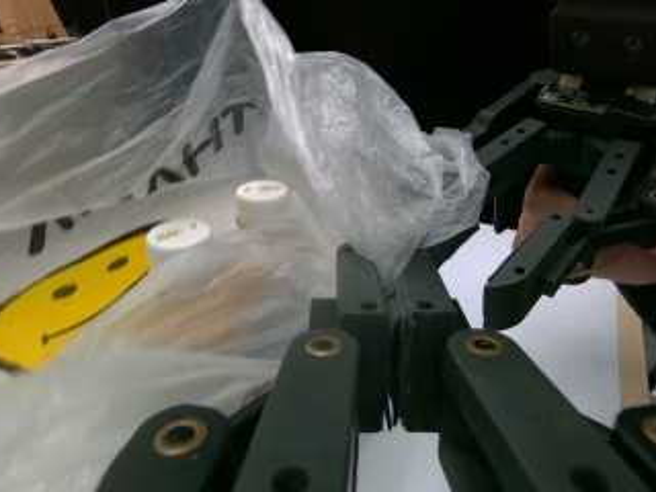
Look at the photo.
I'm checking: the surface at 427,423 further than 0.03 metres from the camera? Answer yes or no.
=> yes
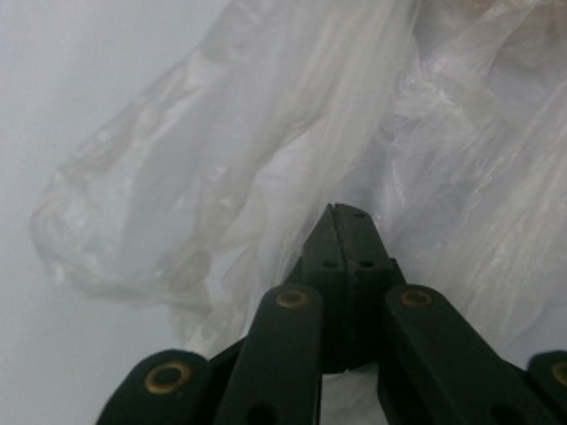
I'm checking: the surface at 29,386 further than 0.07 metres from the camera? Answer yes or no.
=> yes
